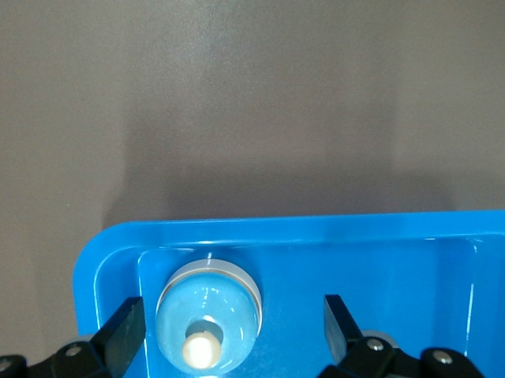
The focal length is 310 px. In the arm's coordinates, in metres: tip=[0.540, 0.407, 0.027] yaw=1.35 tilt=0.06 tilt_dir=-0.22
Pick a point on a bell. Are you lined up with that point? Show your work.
Bell: at (207, 316)
Going straight down, the gripper lands at: (234, 301)
Error right in the picture ≈ -0.012 m
Error up in the picture ≈ -0.004 m
Picture right, in the arm's axes = (cos(yaw), sin(yaw)) = (cos(1.35), sin(1.35)) = (0.219, 0.976)
Picture up, in the arm's axes = (-sin(yaw), cos(yaw)) = (-0.976, 0.219)
Move = error right × picture right + error up × picture up = -0.012 × (0.219, 0.976) + (-0.004) × (-0.976, 0.219) = (0.001, -0.013) m
Target = tip + move = (0.540, 0.407) + (0.001, -0.013) = (0.541, 0.394) m
Length of the move = √(0.001² + (-0.013)²) = 0.013 m
Lined up (within 0.02 m)? 0.013 < 0.02, so yes
